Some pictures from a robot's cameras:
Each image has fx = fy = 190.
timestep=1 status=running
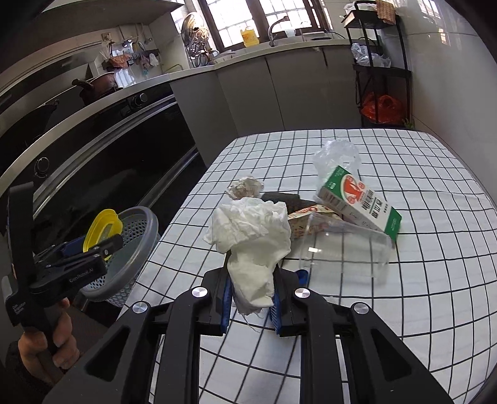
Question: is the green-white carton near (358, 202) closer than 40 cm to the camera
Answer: Yes.

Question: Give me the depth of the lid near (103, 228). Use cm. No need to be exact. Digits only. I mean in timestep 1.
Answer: 22

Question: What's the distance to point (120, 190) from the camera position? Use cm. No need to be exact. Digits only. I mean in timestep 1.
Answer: 55

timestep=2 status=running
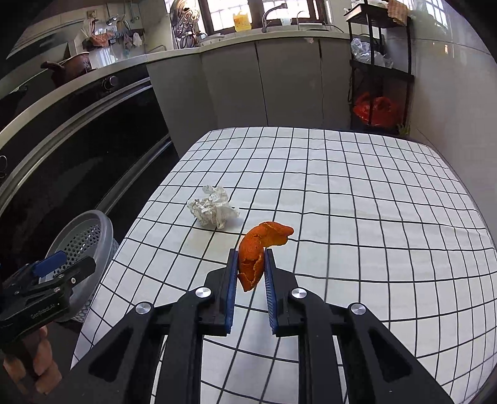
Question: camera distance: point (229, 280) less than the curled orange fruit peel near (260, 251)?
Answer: Yes.

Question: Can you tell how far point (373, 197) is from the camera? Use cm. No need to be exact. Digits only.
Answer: 26

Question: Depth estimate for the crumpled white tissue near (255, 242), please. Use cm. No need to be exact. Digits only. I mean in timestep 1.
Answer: 10

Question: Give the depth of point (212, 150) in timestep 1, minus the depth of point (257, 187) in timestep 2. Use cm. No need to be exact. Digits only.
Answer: 77

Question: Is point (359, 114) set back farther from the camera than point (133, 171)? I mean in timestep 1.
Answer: Yes.

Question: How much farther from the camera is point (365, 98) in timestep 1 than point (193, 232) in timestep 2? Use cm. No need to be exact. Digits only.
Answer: 51

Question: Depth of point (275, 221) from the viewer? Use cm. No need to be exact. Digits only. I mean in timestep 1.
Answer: 10

